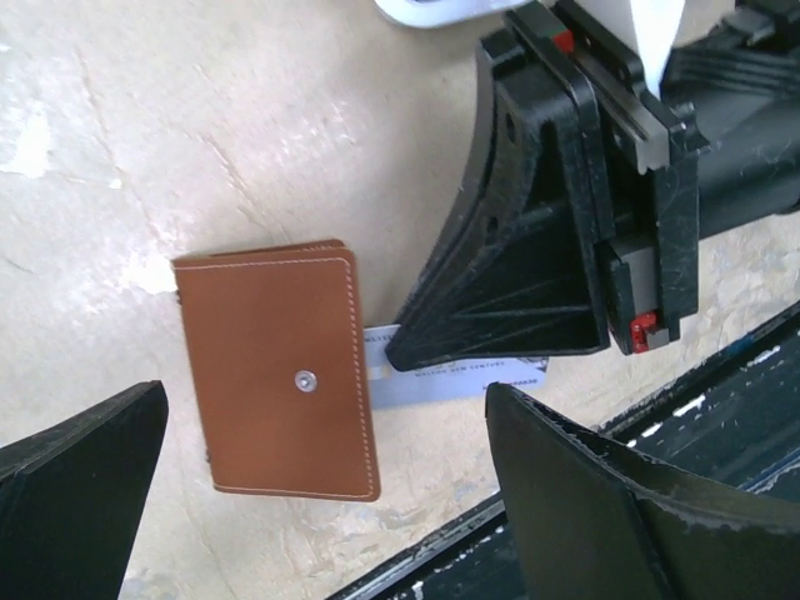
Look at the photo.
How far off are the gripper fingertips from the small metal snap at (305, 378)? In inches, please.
Looks like 2.8 in.

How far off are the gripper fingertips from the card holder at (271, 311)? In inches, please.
Looks like 2.9 in.

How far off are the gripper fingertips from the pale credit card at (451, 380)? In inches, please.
Looks like 4.2 in.

